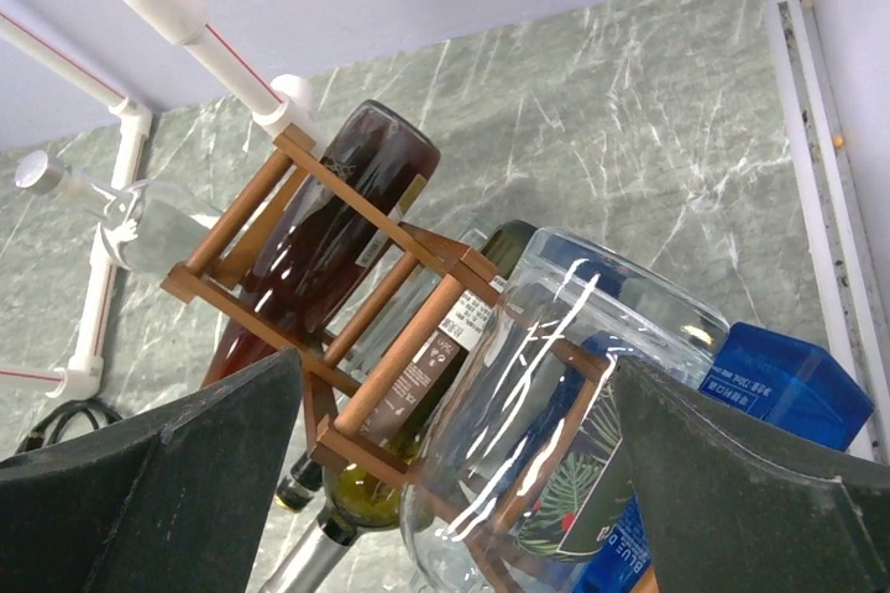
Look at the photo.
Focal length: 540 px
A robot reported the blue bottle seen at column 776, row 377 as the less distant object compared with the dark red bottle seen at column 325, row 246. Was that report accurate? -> Yes
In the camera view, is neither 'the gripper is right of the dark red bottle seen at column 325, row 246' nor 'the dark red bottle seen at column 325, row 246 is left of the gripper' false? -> Yes
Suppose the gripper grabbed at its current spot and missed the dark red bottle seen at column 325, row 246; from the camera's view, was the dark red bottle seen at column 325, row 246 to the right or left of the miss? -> Left
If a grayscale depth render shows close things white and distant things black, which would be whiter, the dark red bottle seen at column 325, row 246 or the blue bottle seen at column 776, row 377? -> The blue bottle
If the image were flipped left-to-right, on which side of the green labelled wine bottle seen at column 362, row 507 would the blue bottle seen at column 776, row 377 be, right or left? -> Left
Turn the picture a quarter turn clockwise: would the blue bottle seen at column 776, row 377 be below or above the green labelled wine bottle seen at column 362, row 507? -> Below
